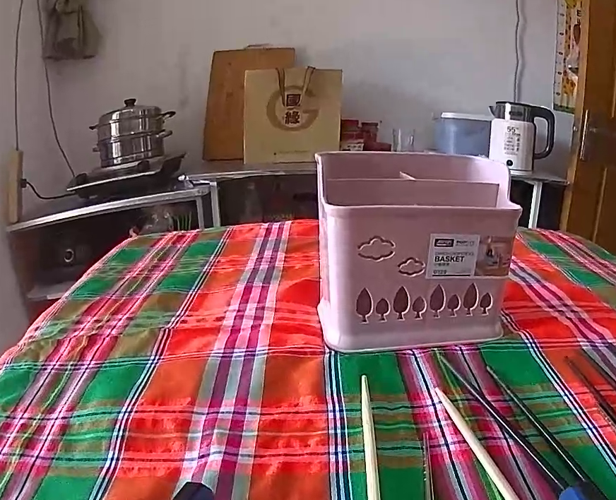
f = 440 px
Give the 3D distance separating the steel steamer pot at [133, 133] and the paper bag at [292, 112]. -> Approx. 0.52 metres.
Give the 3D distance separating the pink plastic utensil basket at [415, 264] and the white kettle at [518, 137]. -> Approx. 1.13 metres.
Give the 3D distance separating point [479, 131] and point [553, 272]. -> Approx. 1.10 metres.
